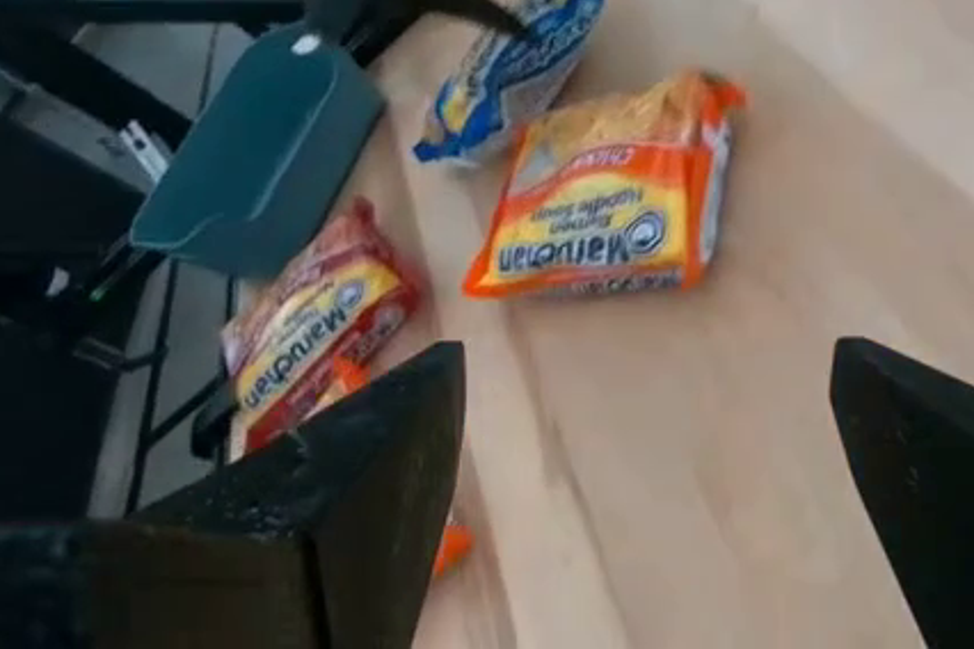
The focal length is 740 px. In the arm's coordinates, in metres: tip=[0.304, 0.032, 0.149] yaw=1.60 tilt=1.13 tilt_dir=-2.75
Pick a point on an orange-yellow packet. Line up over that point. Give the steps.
Orange-yellow packet: at (604, 227)
Where the gripper would land: (947, 578)
Error right in the picture ≈ -0.092 m
Error up in the picture ≈ 0.151 m
Picture right, in the arm's axes = (cos(yaw), sin(yaw)) = (cos(1.60), sin(1.60)) = (-0.029, 1.000)
Picture up, in the arm's axes = (-sin(yaw), cos(yaw)) = (-1.000, -0.029)
Move = error right × picture right + error up × picture up = -0.092 × (-0.029, 1.000) + 0.151 × (-1.000, -0.029) = (-0.148, -0.096) m
New position = tip + move = (0.304, 0.032) + (-0.148, -0.096) = (0.156, -0.064) m
Length of the move = √((-0.148)² + (-0.096)²) = 0.176 m
Lined up already (within 0.02 m)? 0.176 ≥ 0.02, so no
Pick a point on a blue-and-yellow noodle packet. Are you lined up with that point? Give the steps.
Blue-and-yellow noodle packet: at (508, 81)
Where the gripper would land: (947, 578)
Error right in the picture ≈ -0.136 m
Error up in the picture ≈ 0.260 m
Picture right, in the arm's axes = (cos(yaw), sin(yaw)) = (cos(1.60), sin(1.60)) = (-0.029, 1.000)
Picture up, in the arm's axes = (-sin(yaw), cos(yaw)) = (-1.000, -0.029)
Move = error right × picture right + error up × picture up = -0.136 × (-0.029, 1.000) + 0.260 × (-1.000, -0.029) = (-0.256, -0.144) m
New position = tip + move = (0.304, 0.032) + (-0.256, -0.144) = (0.048, -0.112) m
Length of the move = √((-0.256)² + (-0.144)²) = 0.294 m
Lined up (within 0.02 m)? 0.294 ≥ 0.02, so no
